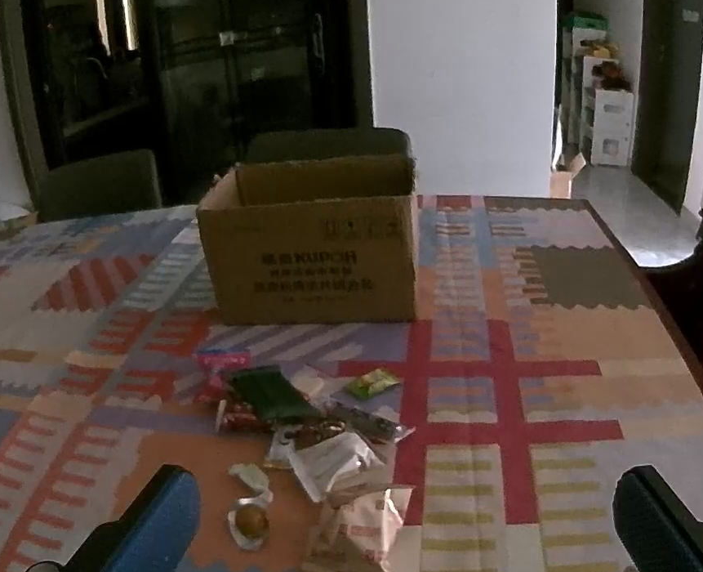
Input: What's the range from the camera to the point at (74, 118) in feet? Digits only.
Output: 6.5
Input: The point at (6, 373) to the point at (537, 59), how far in feet? Digits only.
Output: 5.3
Input: Who is nearer to the camera, the point at (6, 373) or the point at (576, 48)?
Output: point at (6, 373)
Input: Where along the depth axis is the point at (154, 523), counting from the camera in feet? Digits only.
Output: 0.3
